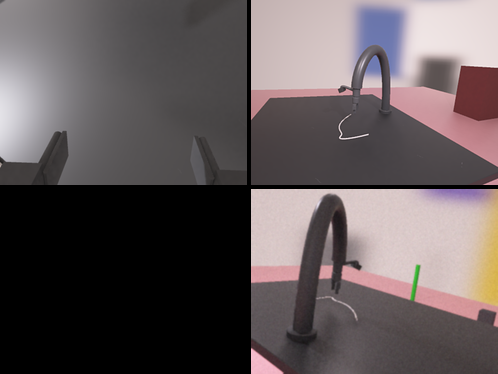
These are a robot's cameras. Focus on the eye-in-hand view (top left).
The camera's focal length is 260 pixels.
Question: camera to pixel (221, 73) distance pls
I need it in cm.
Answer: 18.0 centimetres

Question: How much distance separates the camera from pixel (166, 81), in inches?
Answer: 7.3 inches

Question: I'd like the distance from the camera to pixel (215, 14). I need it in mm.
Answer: 165 millimetres

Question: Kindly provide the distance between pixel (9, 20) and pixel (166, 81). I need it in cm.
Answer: 11.3 centimetres

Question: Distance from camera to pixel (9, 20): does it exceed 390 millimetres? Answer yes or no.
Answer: no

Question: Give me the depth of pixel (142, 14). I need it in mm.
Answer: 168 millimetres

